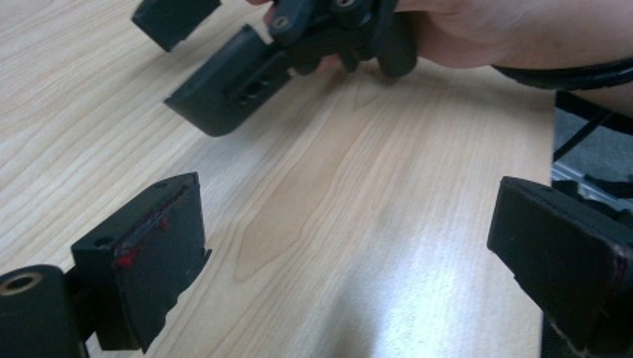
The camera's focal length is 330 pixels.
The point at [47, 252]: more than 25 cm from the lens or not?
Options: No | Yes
No
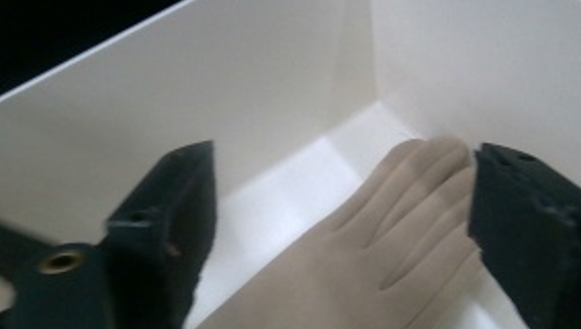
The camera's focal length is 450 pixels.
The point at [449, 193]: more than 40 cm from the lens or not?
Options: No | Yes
No
